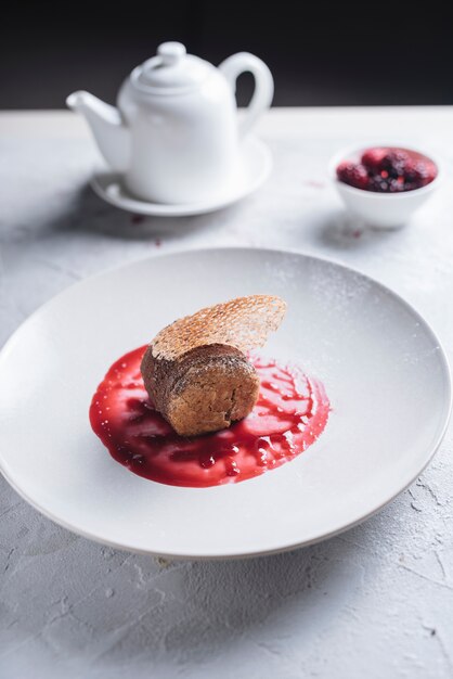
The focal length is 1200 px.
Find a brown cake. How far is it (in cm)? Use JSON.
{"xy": [209, 363], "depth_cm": 75.9}
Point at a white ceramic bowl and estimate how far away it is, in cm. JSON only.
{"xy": [382, 202], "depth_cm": 96.2}
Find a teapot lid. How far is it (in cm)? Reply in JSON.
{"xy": [170, 71], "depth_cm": 98.0}
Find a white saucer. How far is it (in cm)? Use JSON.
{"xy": [247, 187], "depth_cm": 102.2}
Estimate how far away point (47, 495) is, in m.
0.710
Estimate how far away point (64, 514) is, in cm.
69.5
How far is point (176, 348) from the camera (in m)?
0.764
